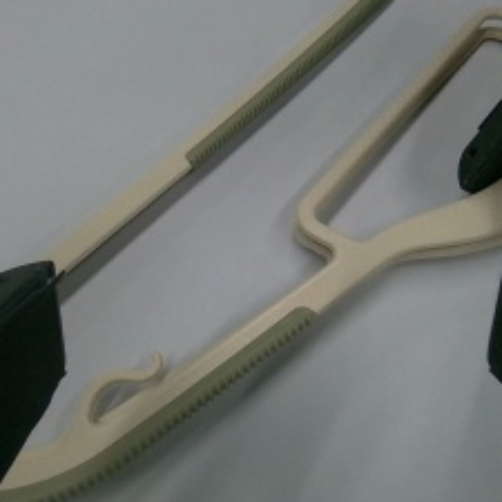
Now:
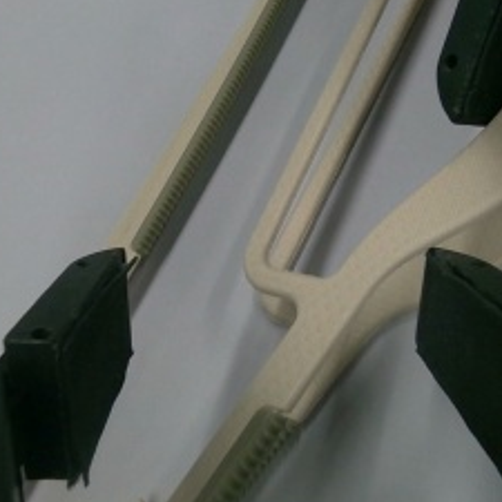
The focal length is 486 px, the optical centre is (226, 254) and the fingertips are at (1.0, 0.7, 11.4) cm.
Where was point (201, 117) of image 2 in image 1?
[274, 75]
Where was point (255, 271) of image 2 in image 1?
[306, 221]
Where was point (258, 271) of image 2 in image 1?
[308, 222]
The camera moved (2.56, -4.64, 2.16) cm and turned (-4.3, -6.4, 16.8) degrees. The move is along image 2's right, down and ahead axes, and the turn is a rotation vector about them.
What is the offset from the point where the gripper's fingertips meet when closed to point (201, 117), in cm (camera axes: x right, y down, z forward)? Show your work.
Match in image 1: (274, 75)
Lens distortion: small
Without the rotation = (274, 75) rotated by (4.3, 6.4, -16.8) degrees = (269, 16)
Disparity in y = 16 - 117 = -101 px
Pixels from centre = 16 - 254 = -238 px
Depth = (focal length × move down - pixels from centre × move ahead) / disparity = (486 × (-4.64) - (-238) × 2.16) / (-101) = (-2255.04 - (-514.08)) / (-101) = -1740.96 / (-101) = 17.2 cm
Right of the camera = (x - centre x) × depth / focal length = (201 - 226) × 17.2 / 486 = -0.9 cm
Down from the camera = (y - centre y) × depth / focal length = (117 - 254) × 17.2 / 486 = -4.8 cm
From the fingertips = (right, down, depth) - fingertips = (-0.9, -4.8, 17.2) - (1.0, 0.7, 11.4) = (-1.9, -5.5, 5.8) cm
Would closing now pinch that exact spot? no
